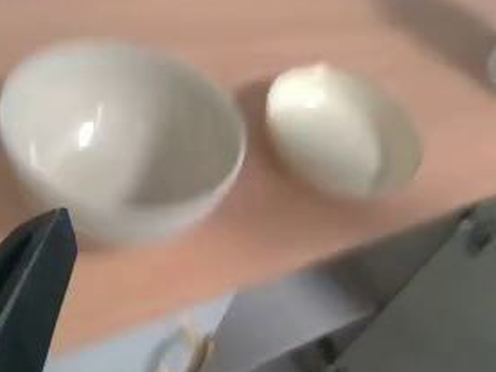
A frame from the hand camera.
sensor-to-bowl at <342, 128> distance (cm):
50.7
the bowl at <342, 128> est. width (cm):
13.6
